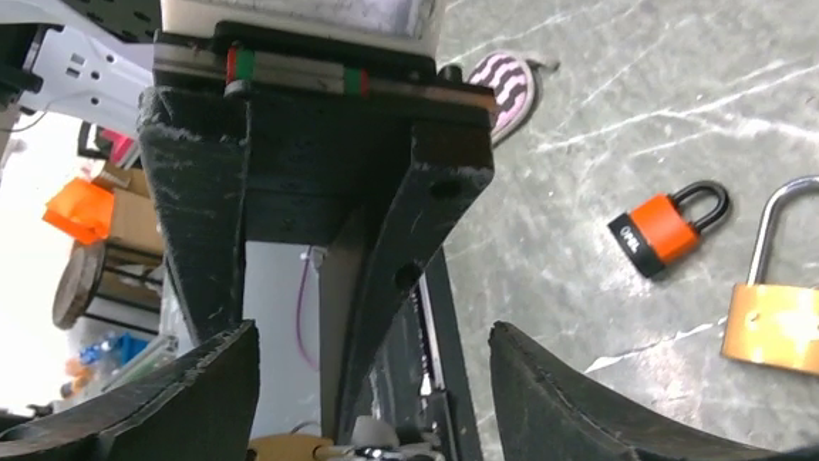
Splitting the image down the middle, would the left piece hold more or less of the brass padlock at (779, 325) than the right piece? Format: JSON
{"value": "less"}
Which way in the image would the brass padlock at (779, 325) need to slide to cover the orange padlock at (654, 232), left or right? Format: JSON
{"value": "left"}
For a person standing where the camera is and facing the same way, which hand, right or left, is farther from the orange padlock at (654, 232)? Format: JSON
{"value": "left"}
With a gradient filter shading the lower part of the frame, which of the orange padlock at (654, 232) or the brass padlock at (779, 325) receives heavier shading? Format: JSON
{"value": "the brass padlock"}
